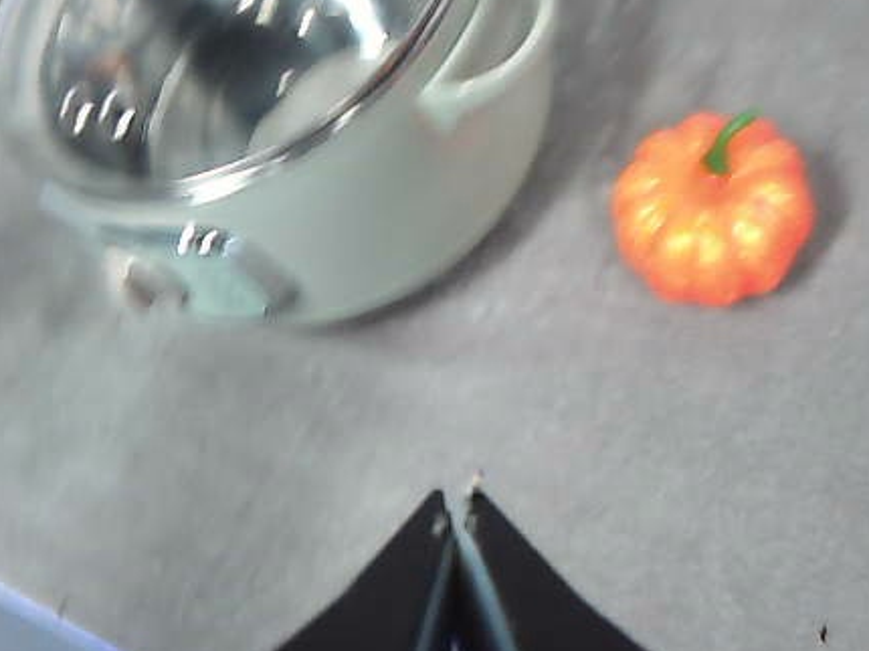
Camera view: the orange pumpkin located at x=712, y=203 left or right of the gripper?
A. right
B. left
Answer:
A.
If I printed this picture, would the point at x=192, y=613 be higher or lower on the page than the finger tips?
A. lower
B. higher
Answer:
A.
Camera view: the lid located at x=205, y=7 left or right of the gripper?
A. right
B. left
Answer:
B.
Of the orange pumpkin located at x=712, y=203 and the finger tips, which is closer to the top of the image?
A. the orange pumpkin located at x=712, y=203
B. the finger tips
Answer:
A.
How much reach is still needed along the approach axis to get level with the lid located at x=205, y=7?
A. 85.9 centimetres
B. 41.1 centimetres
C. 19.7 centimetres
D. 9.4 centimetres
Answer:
B.
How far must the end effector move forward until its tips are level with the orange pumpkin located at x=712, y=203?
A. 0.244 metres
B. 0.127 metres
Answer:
A.
